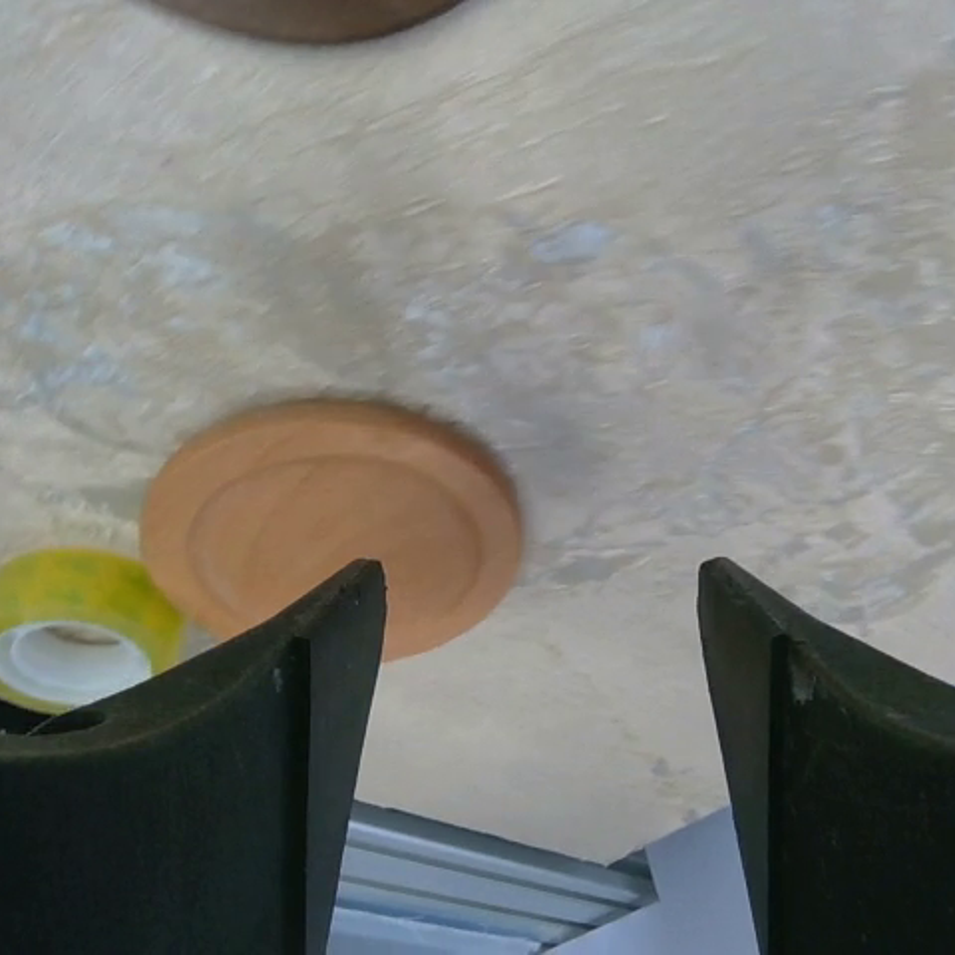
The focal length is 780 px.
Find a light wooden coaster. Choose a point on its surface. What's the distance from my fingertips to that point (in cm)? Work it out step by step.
Where the fingertips would meet: pixel (540, 571), depth: about 15.0 cm
Light wooden coaster: pixel (291, 492), depth: about 17.6 cm
Ahead = object depth - fingertip depth = 17.6 - 15.0 = 2.6 cm
Right of the fingertips: about -5.6 cm
Down from the fingertips: about -1.5 cm
Distance = sqrt(ahead^2 + right^2 + down^2) = sqrt(2.6^2 + (-5.6)^2 + (-1.5)^2) = 6.4 cm
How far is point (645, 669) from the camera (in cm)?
25.9
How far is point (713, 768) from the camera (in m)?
0.319
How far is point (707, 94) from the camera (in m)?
0.134
